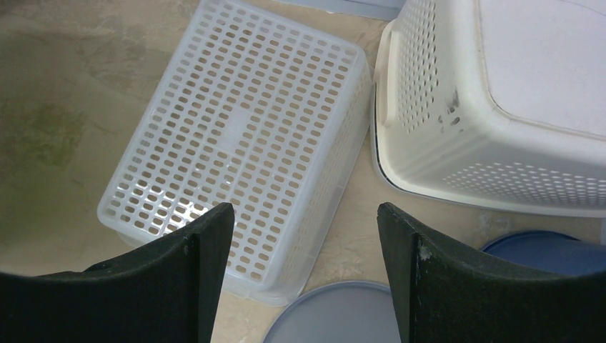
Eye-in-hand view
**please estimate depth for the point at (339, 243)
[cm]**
40.1

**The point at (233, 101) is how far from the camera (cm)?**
32.7

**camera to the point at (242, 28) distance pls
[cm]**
33.1

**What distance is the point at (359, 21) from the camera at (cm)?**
44.3

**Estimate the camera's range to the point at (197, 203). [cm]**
30.6

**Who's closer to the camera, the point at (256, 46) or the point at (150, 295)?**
point at (150, 295)

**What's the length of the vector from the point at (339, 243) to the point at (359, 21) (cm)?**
31.4

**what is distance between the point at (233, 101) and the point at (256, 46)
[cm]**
6.8

